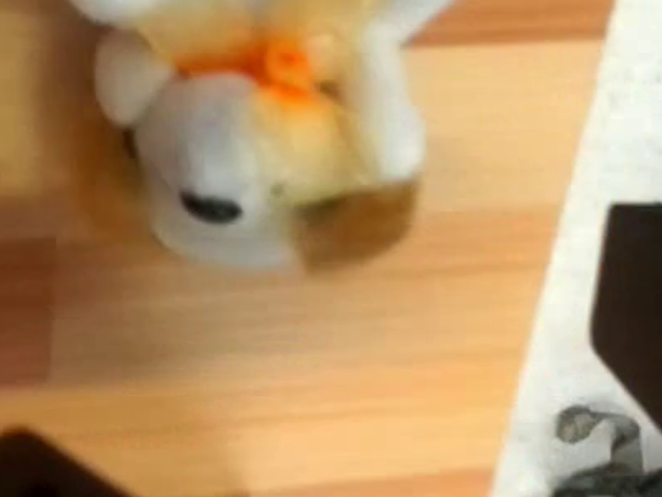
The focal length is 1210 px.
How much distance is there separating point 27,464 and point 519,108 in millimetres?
131

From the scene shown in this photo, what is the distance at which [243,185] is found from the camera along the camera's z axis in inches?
6.62

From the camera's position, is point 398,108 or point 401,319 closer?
point 398,108

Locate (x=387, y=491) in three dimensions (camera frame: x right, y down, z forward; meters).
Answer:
(0.009, 0.045, 0.241)

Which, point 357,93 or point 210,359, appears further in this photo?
point 210,359

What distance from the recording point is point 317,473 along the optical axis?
234mm

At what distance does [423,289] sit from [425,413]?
2.7 centimetres

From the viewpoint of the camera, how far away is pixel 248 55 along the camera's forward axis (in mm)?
168

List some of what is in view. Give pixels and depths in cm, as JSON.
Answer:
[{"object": "plush toy", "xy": [251, 55], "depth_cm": 16.9}]

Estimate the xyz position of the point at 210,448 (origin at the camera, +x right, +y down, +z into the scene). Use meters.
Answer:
(-0.022, 0.036, 0.223)

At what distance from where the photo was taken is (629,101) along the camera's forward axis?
3.203ft

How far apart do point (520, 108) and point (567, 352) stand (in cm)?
81.4

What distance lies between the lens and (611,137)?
98.8 cm

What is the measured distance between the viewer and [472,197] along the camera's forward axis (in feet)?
0.700

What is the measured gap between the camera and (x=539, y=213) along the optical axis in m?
0.220

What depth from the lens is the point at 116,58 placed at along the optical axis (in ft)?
0.552

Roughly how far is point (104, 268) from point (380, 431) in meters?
0.065

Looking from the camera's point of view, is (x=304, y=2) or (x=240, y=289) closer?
(x=304, y=2)
